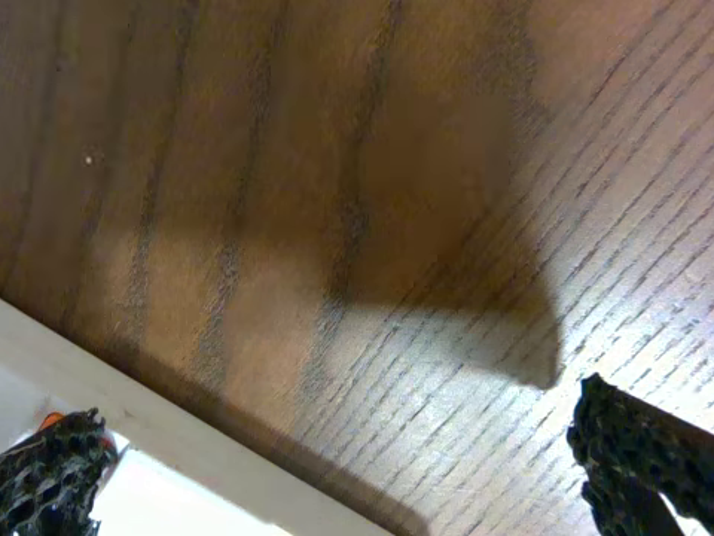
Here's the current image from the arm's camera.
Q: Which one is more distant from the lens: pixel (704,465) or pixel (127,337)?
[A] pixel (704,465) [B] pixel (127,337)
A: [B]
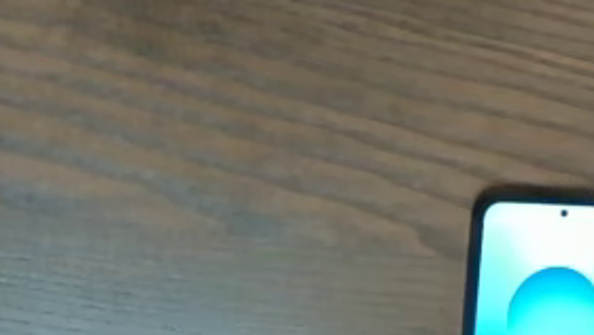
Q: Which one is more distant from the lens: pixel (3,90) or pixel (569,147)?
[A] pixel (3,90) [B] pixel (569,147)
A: [B]
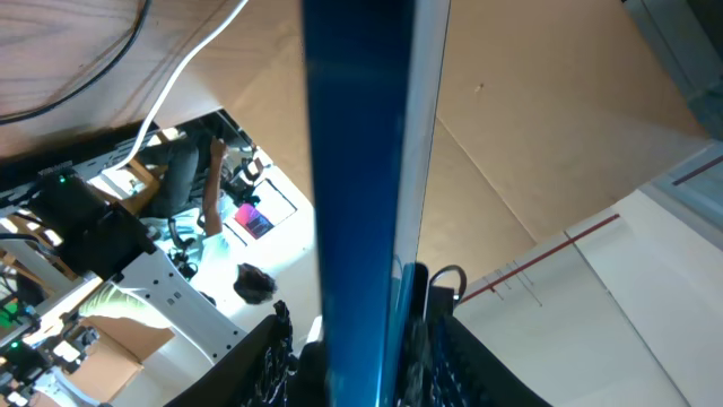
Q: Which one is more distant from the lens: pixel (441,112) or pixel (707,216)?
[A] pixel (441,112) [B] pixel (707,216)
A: [B]
